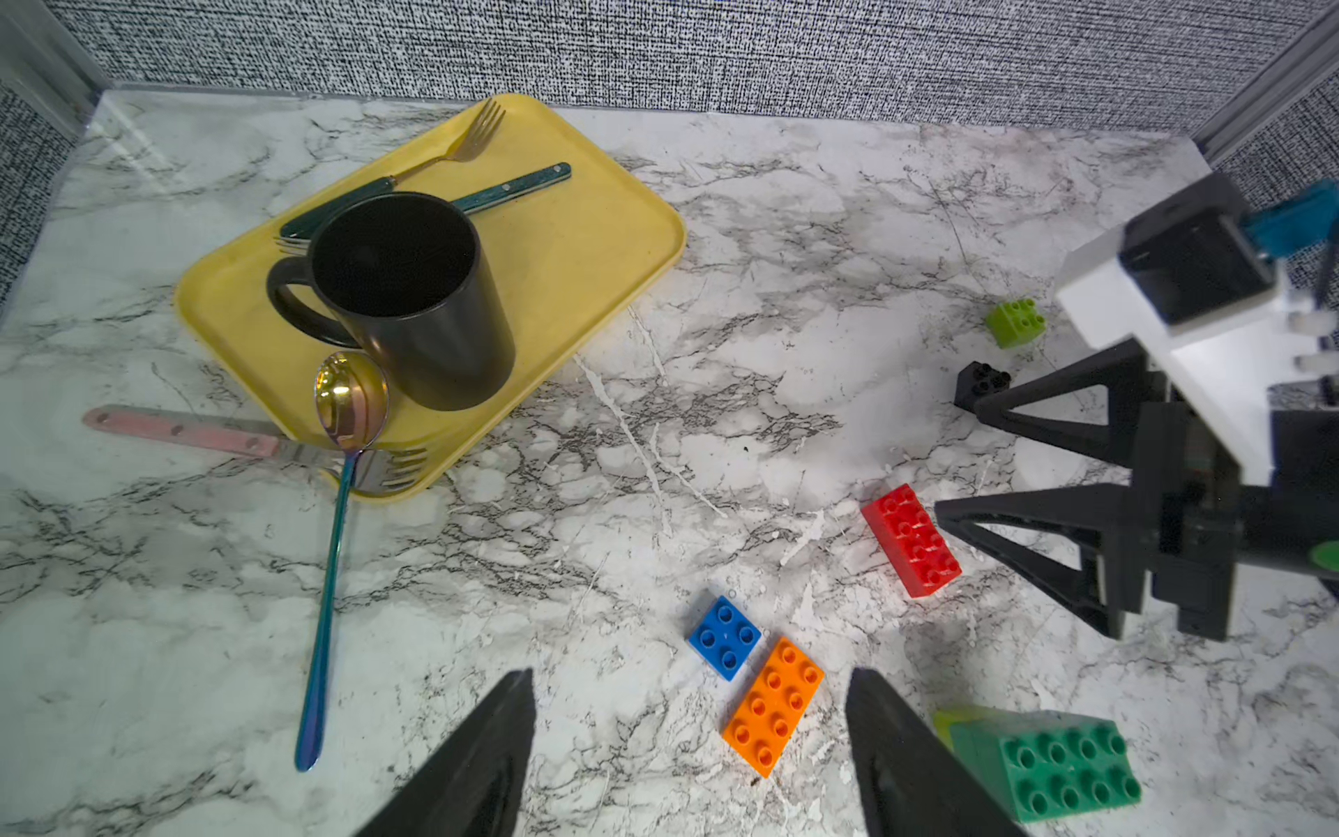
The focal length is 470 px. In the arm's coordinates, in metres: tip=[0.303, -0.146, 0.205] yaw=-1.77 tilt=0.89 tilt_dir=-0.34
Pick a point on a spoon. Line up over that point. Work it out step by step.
Spoon: at (350, 399)
Spot straight below the gripper: (630, 663)
Gap right in the picture ~ -0.167 m
Gap up in the picture ~ 0.130 m
Picture right, in the arm's axes = (cos(yaw), sin(yaw)) = (cos(-1.77), sin(-1.77)) = (-0.198, -0.980)
Picture up, in the arm's axes = (-sin(yaw), cos(yaw)) = (0.980, -0.198)
Move = gap right * picture right + gap up * picture up = -0.167 * (-0.198, -0.980) + 0.130 * (0.980, -0.198) = (0.160, 0.138) m
Goal = tip + move = (0.303, -0.146) + (0.160, 0.138) = (0.463, -0.008) m
Length of the move = sqrt(0.160**2 + 0.138**2) = 0.211 m
Lined up before the move (within 0.02 m)? 0.211 >= 0.02, so no
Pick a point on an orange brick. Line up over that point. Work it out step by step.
Orange brick: at (775, 702)
Spot straight below the gripper: (630, 663)
Gap right in the picture ~ 0.082 m
Gap up in the picture ~ -0.020 m
Picture right, in the arm's axes = (cos(yaw), sin(yaw)) = (cos(-1.77), sin(-1.77)) = (-0.198, -0.980)
Picture up, in the arm's axes = (-sin(yaw), cos(yaw)) = (0.980, -0.198)
Move = gap right * picture right + gap up * picture up = 0.082 * (-0.198, -0.980) + (-0.020) * (0.980, -0.198) = (-0.036, -0.076) m
Goal = tip + move = (0.303, -0.146) + (-0.036, -0.076) = (0.267, -0.222) m
Length of the move = sqrt((-0.036)**2 + (-0.076)**2) = 0.084 m
Lined up before the move (within 0.02 m)? 0.084 >= 0.02, so no
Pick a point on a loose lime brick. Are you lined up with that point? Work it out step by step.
Loose lime brick: at (1016, 322)
Spot straight below the gripper: (630, 663)
Gap right in the picture ~ 0.306 m
Gap up in the picture ~ 0.235 m
Picture right, in the arm's axes = (cos(yaw), sin(yaw)) = (cos(-1.77), sin(-1.77)) = (-0.198, -0.980)
Picture up, in the arm's axes = (-sin(yaw), cos(yaw)) = (0.980, -0.198)
Move = gap right * picture right + gap up * picture up = 0.306 * (-0.198, -0.980) + 0.235 * (0.980, -0.198) = (0.170, -0.346) m
Goal = tip + move = (0.303, -0.146) + (0.170, -0.346) = (0.473, -0.492) m
Length of the move = sqrt(0.170**2 + (-0.346)**2) = 0.386 m
Lined up (within 0.02 m)? 0.386 >= 0.02, so no
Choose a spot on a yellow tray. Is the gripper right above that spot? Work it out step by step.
Yellow tray: at (580, 252)
Spot straight below the gripper: (630, 663)
Gap right in the picture ~ -0.050 m
Gap up in the picture ~ 0.270 m
Picture right, in the arm's axes = (cos(yaw), sin(yaw)) = (cos(-1.77), sin(-1.77)) = (-0.198, -0.980)
Picture up, in the arm's axes = (-sin(yaw), cos(yaw)) = (0.980, -0.198)
Move = gap right * picture right + gap up * picture up = -0.050 * (-0.198, -0.980) + 0.270 * (0.980, -0.198) = (0.275, -0.004) m
Goal = tip + move = (0.303, -0.146) + (0.275, -0.004) = (0.578, -0.150) m
Length of the move = sqrt(0.275**2 + (-0.004)**2) = 0.275 m
Lined up (within 0.02 m)? 0.275 >= 0.02, so no
